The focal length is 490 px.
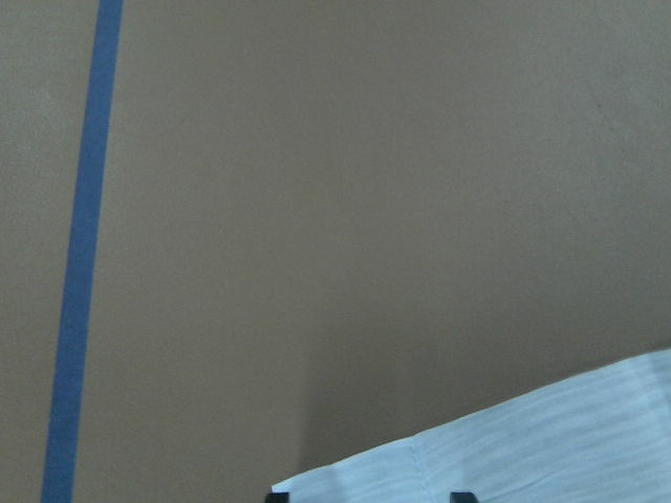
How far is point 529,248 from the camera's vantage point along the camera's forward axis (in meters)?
0.181

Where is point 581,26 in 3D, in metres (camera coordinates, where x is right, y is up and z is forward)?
(0.104, 0.097, 0.207)

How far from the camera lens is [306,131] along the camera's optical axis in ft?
0.630

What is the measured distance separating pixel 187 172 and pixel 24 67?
8.3 centimetres

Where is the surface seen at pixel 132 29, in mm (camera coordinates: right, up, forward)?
(-85, 94, 203)

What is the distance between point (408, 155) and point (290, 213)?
0.168 feet

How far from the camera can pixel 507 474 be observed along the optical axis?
160 mm

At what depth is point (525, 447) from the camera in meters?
0.162

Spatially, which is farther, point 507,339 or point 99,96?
point 99,96

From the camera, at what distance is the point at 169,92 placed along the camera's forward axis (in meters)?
0.195

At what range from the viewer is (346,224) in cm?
18.2

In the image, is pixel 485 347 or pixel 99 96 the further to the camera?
pixel 99 96

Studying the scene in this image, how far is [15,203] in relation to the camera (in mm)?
182

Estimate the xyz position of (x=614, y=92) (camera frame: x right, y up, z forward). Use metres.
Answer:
(0.114, 0.066, 0.199)

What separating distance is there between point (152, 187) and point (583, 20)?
7.56 inches

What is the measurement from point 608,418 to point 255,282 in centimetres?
13.0

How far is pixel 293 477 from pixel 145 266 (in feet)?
0.294

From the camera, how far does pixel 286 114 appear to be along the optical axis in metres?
0.194

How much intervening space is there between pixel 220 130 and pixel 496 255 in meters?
0.116

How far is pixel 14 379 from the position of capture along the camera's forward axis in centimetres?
16.6
